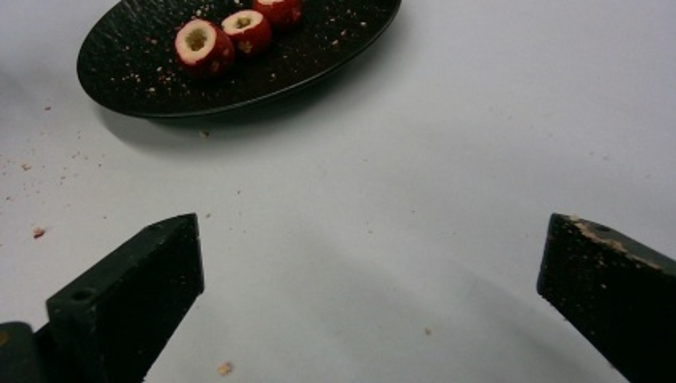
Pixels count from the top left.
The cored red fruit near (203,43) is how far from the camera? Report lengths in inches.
Approximately 7.5 inches

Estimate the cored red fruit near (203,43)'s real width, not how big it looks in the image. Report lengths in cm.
Approximately 2.9 centimetres

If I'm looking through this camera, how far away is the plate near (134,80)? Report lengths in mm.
Approximately 203 millimetres

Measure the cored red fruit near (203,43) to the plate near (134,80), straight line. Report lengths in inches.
Approximately 1.9 inches

